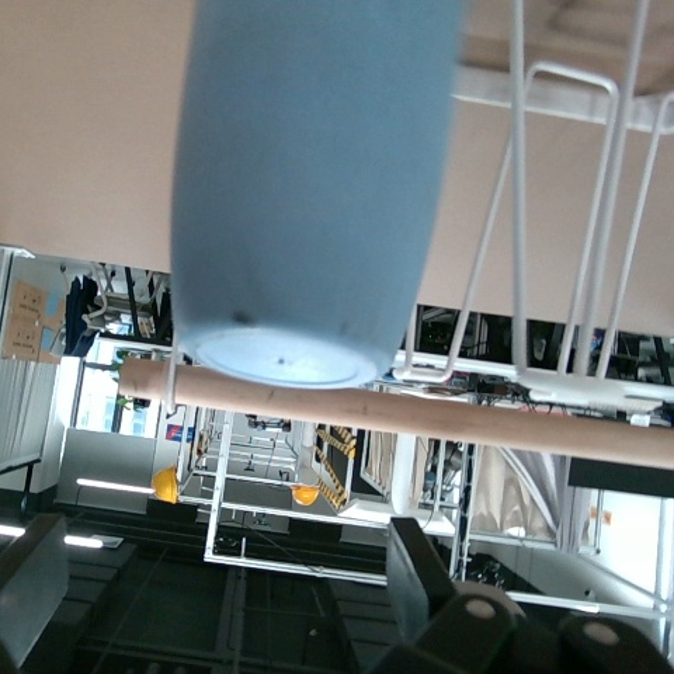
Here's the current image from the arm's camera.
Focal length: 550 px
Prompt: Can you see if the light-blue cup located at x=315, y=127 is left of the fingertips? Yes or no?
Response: no

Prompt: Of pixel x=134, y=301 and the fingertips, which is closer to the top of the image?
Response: pixel x=134, y=301

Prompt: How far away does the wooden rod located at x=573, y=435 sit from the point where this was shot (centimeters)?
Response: 18.8 centimeters

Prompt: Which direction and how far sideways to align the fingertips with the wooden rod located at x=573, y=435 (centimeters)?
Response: 11.9 centimeters right

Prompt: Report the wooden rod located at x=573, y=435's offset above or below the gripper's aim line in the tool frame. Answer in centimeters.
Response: 2.8 centimeters up

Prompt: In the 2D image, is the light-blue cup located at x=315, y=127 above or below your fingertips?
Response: above

